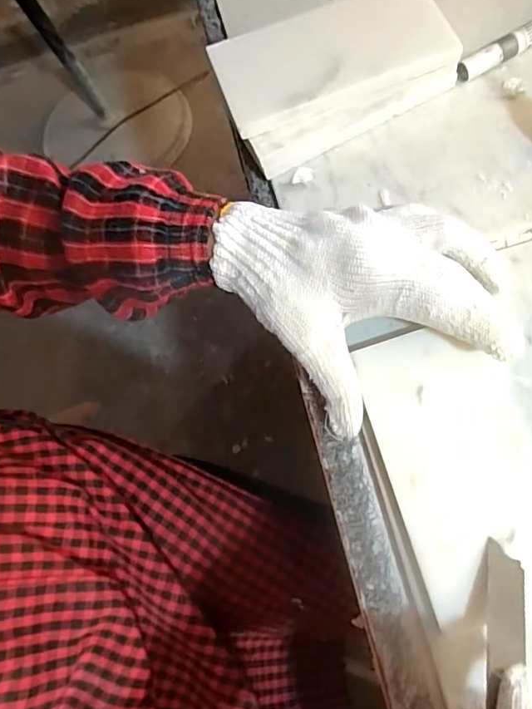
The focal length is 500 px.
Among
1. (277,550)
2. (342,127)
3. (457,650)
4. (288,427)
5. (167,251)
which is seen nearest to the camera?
(457,650)

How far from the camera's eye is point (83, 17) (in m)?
1.93

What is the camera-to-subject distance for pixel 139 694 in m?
0.36

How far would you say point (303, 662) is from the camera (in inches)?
19.26

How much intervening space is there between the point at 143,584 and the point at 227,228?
0.26m

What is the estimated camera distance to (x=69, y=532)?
0.37 m

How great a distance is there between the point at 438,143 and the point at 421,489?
226 mm

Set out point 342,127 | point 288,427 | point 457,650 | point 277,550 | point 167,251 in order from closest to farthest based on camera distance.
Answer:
point 457,650 < point 167,251 < point 342,127 < point 277,550 < point 288,427

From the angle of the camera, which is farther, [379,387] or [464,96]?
[464,96]

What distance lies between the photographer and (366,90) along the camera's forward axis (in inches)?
11.82

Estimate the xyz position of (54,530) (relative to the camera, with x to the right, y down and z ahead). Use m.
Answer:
(-0.131, 0.116, 0.363)

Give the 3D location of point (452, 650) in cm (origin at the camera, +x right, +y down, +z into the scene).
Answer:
(9.1, 14.2, 22.5)

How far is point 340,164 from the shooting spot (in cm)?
33.1

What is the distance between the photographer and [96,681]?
0.35m

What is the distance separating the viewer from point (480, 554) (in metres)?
0.23

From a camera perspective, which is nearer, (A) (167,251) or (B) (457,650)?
(B) (457,650)

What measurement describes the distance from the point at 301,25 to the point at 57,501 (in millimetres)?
350

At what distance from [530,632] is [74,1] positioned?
233.9 centimetres

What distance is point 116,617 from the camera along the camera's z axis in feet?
1.18

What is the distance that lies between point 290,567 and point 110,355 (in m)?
0.96

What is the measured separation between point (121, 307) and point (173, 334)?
3.031 ft

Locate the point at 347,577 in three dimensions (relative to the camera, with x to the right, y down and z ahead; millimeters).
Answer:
(74, 187, 414)

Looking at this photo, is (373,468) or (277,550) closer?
(373,468)
